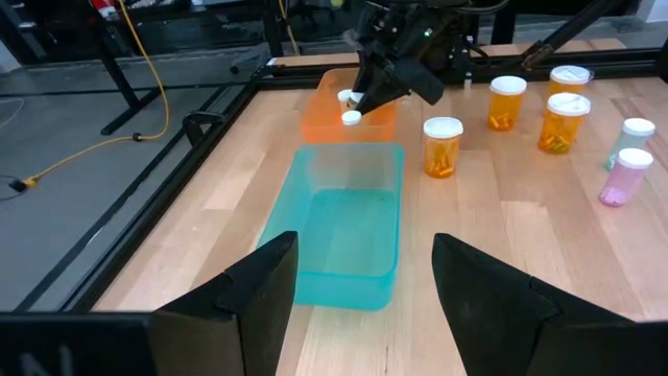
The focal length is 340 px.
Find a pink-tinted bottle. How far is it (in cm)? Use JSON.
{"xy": [634, 160], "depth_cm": 33.0}
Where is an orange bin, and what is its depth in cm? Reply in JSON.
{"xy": [324, 128], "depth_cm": 44.8}
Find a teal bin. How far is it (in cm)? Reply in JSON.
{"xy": [337, 205], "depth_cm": 42.6}
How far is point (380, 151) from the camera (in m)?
0.404
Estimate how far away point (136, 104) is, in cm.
273.0
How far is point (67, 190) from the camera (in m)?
2.047
